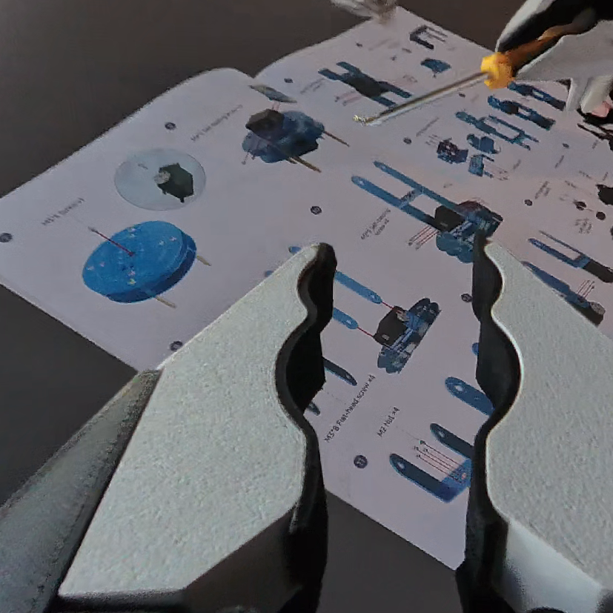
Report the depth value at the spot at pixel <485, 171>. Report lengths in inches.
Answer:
14.1 inches from the camera.
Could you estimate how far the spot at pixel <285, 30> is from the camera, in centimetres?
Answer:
It's 44.8 centimetres away.
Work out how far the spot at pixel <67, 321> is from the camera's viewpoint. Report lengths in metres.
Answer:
I'd say 0.248 metres.
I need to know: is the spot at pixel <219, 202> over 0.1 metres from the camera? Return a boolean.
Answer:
True
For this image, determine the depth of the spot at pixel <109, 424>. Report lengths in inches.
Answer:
About 3.6 inches from the camera.
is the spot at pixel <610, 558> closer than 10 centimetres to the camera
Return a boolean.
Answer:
True
